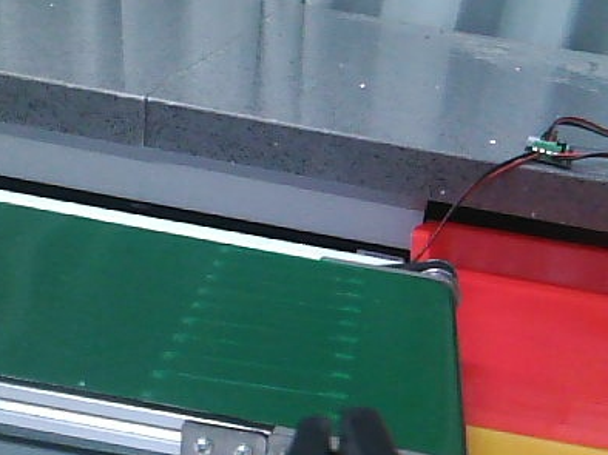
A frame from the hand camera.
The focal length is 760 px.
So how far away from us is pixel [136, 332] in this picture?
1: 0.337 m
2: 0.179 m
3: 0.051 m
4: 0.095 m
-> 1: 0.337 m
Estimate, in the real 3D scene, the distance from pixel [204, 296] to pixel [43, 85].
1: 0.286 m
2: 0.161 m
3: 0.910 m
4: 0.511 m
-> 1: 0.286 m
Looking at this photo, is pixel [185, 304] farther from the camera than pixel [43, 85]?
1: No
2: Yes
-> 1: No
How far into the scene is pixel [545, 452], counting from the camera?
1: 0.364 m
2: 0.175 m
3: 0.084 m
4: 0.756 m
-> 1: 0.364 m
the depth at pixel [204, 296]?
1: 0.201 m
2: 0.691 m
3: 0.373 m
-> 3: 0.373 m
